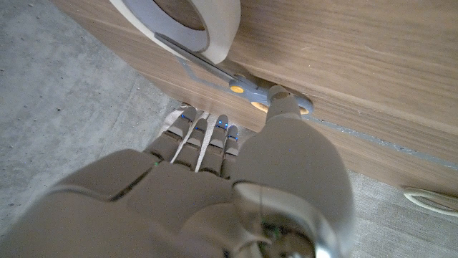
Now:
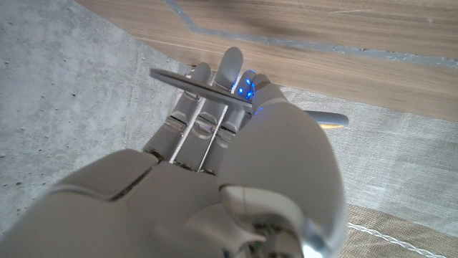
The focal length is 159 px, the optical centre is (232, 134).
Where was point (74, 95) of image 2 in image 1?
[58, 110]
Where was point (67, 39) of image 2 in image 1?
[71, 60]
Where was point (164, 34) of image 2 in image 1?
[164, 74]
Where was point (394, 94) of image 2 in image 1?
[348, 157]
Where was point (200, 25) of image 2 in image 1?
[199, 76]
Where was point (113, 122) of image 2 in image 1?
[90, 142]
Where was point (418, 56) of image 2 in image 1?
[358, 133]
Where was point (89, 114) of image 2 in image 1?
[67, 130]
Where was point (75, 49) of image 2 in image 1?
[76, 69]
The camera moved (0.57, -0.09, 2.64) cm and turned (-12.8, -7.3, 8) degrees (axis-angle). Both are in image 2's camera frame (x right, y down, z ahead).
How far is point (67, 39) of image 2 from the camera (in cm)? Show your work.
In image 1: (71, 60)
Lens distortion: small, but non-square pixels can throw off triangulation
Depth by eye ≈ 28.1 cm
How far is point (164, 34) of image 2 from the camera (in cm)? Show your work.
In image 1: (164, 74)
Lens distortion: small, but non-square pixels can throw off triangulation
Depth by eye ≈ 31.3 cm
